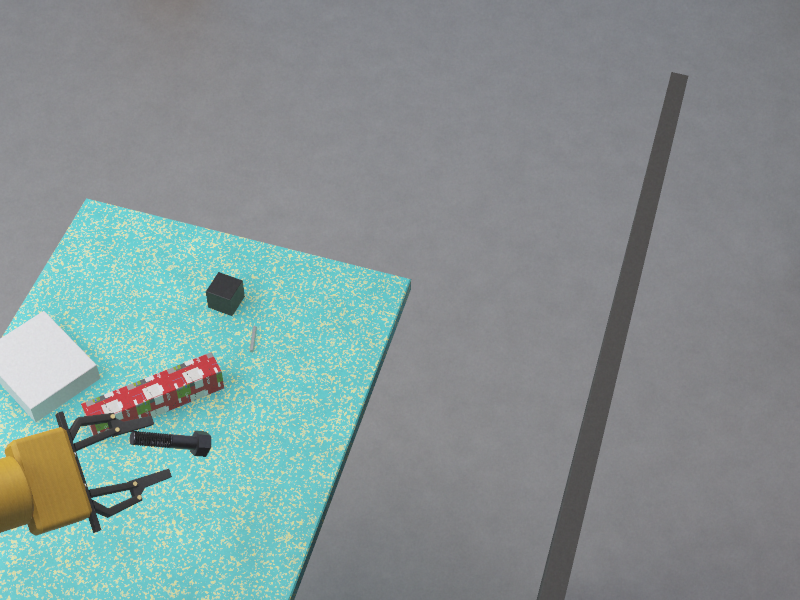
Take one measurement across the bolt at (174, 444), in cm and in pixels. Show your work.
Actual span ≈ 8.6 cm
Edges: (131, 444), (210, 444)
Apparent span = 210 - 131 = 79 px
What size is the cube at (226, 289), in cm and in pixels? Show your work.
Actual span ≈ 5.2 cm
Edges: (219, 310), (231, 276)
Apparent span = sqrt((231 - 219)^2 + (310 - 276)^2) = 36 px
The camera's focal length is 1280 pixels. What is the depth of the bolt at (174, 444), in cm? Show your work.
Distance from the camera = focal length * actual span / apparent span = 1280 * 8.6 / 79 = 139.3 cm
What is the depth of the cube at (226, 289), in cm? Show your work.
Distance from the camera = focal length * actual span / apparent span = 1280 * 5.2 / 36 = 184.9 cm
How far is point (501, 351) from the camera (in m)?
2.987
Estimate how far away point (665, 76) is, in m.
3.574
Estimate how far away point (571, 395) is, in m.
2.917
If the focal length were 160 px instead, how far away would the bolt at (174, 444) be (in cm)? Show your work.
Distance from the camera = focal length * actual span / apparent span = 160 * 8.6 / 79 = 17.4 cm
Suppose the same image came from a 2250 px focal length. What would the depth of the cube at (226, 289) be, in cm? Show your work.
Distance from the camera = focal length * actual span / apparent span = 2250 * 5.2 / 36 = 325.0 cm
